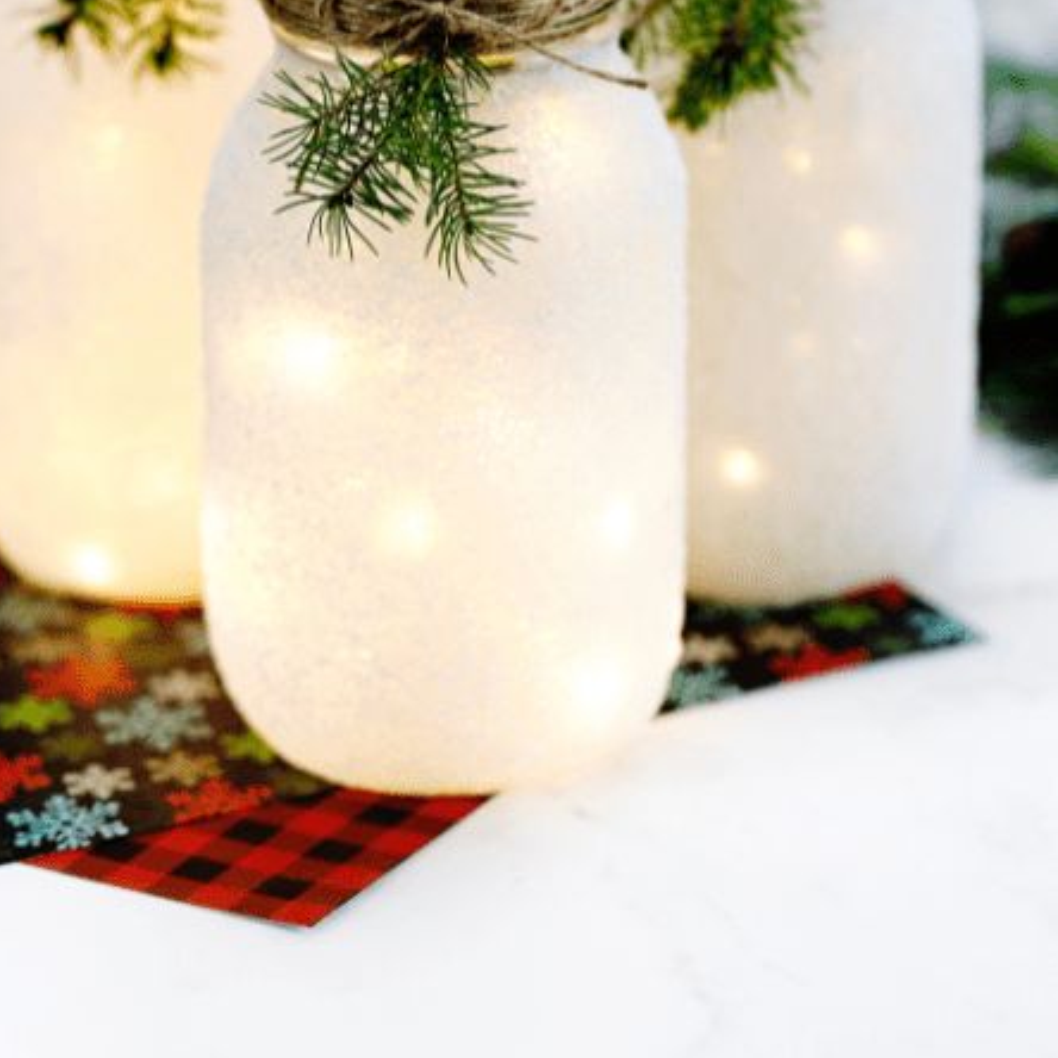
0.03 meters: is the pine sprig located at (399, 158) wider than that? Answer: Yes
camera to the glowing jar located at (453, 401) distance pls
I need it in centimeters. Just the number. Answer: 76.6
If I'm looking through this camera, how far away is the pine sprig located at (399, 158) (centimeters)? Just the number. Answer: 74.5
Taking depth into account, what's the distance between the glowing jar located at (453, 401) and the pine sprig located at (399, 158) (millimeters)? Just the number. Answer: 53
